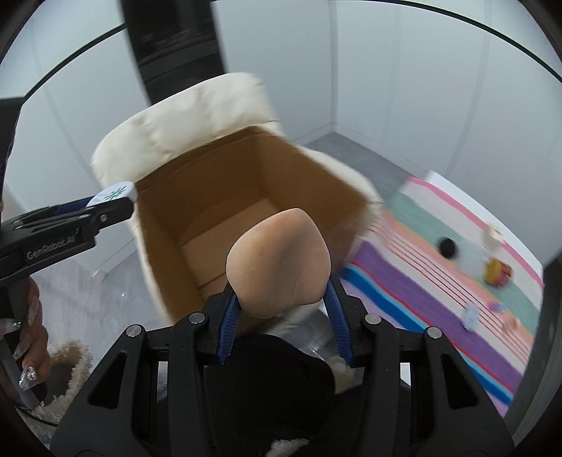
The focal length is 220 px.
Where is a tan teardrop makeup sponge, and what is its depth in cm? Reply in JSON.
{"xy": [279, 260], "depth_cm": 9.8}
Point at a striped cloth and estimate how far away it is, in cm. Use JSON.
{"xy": [404, 272], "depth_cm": 36.9}
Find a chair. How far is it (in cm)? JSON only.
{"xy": [197, 113], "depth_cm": 49.1}
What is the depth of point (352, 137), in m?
1.41
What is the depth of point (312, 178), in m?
0.34
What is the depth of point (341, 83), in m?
1.18
